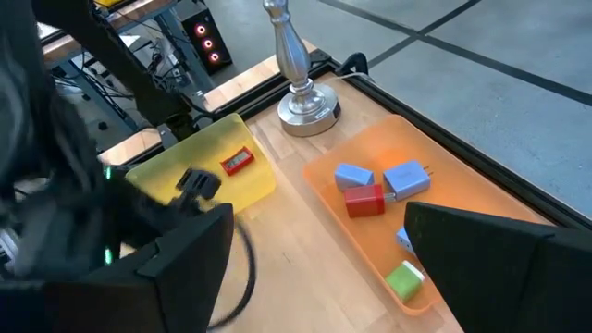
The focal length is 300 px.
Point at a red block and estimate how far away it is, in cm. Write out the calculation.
Location: (364, 200)
Edges: (345, 204), (383, 198)
Size in pixels = √((383 - 345)² + (204 - 198)²) = 38 px
Actual size ≈ 5.5 cm
Distance from the camera = focal length · actual size / size in pixels = 300 · 5.5 / 38 = 43.4 cm
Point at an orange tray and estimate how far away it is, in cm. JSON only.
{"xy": [453, 188], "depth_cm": 44.2}
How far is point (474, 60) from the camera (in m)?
1.862
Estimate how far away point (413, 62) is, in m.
2.012
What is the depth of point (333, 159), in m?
0.546
